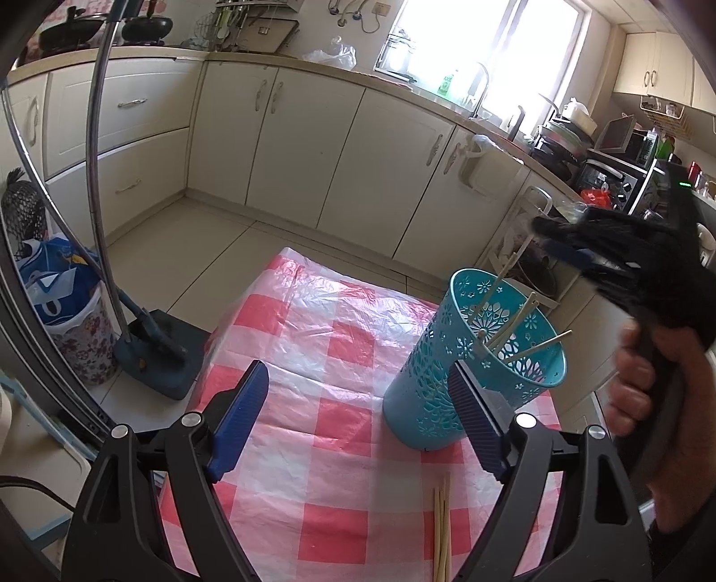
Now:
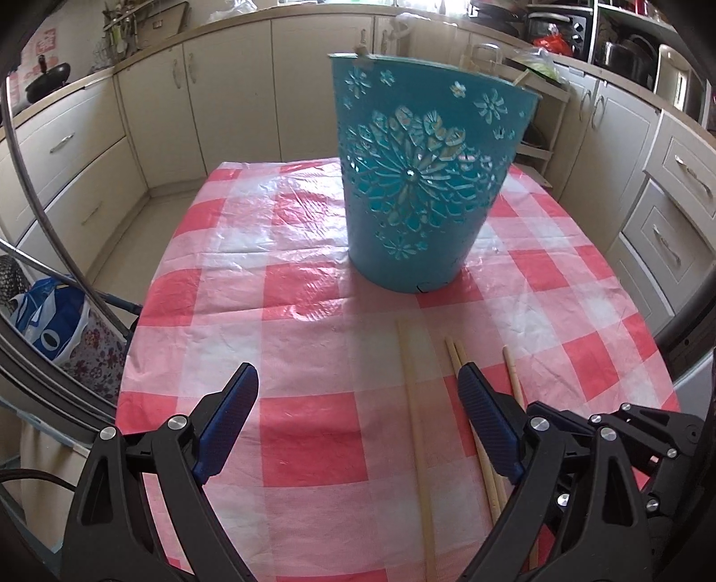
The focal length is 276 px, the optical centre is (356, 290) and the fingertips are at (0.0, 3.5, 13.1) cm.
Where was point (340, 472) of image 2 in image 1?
[348, 557]
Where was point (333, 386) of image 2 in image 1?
[355, 505]
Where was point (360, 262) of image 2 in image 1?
[391, 418]
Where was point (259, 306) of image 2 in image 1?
[311, 433]
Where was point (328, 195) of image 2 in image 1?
[376, 339]
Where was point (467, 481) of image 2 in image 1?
[421, 573]
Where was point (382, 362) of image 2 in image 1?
[389, 495]
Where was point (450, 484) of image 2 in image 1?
[411, 573]
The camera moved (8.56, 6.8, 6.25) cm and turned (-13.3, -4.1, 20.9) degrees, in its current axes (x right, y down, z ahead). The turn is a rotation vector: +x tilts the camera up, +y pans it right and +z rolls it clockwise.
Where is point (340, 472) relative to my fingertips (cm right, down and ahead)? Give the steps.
Same point in image 1: (348, 557)
Lens distortion: too large to triangulate
Depth ≈ 12.4 cm
Right of the camera ≈ -0.8 cm
Down from the camera ≈ 9.7 cm
From the fingertips = (right, down, depth) − fingertips = (-0.8, 9.7, 12.4) − (0.0, 3.5, 13.1) = (-0.8, 6.2, -0.7) cm
Is that point where the fingertips would close? no
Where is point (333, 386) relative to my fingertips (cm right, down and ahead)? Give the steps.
Same point in image 1: (355, 505)
Lens distortion: too large to triangulate
Depth ≈ 15.8 cm
Right of the camera ≈ -1.3 cm
Down from the camera ≈ 5.7 cm
From the fingertips = (right, down, depth) − fingertips = (-1.3, 5.7, 15.8) − (0.0, 3.5, 13.1) = (-1.3, 2.2, 2.7) cm
Is that point where the fingertips would close? no
